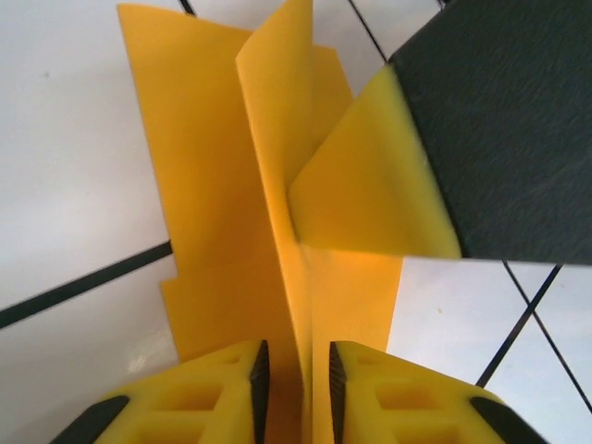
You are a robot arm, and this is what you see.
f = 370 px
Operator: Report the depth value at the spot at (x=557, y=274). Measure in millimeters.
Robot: 207 mm
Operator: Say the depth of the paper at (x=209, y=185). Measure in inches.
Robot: 4.4 in
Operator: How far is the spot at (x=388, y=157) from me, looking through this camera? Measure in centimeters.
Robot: 6.5 cm
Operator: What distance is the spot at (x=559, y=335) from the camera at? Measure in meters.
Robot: 0.186 m
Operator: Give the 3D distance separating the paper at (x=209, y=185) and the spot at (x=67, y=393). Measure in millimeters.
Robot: 64 mm
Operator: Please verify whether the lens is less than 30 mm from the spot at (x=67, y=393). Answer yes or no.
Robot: no
